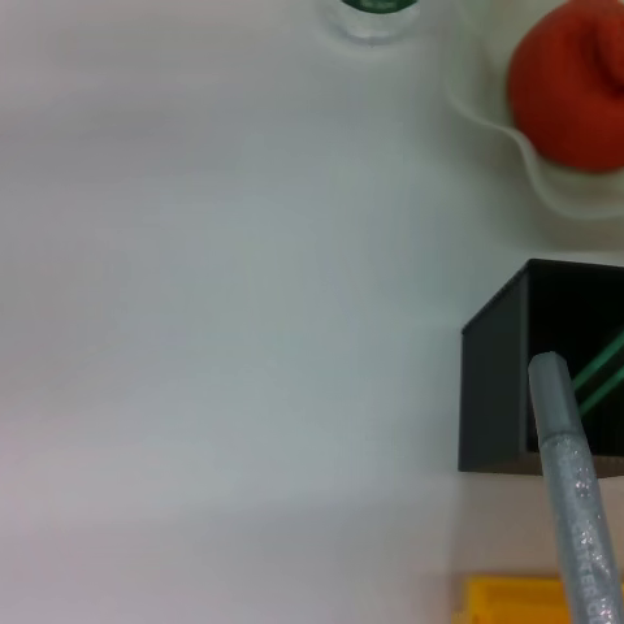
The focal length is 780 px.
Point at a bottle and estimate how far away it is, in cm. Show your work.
Pixel: (367, 20)
Edge pixels: (330, 22), (415, 22)
Apparent size = 415 - 330 = 85 px
Actual size ~ 4.5 cm
Distance = focal length * actual size / apparent size = 780 * 4.5 / 85 = 41.3 cm
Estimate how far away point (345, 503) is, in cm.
36.2
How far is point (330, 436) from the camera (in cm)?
36.9
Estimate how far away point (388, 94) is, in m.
0.422
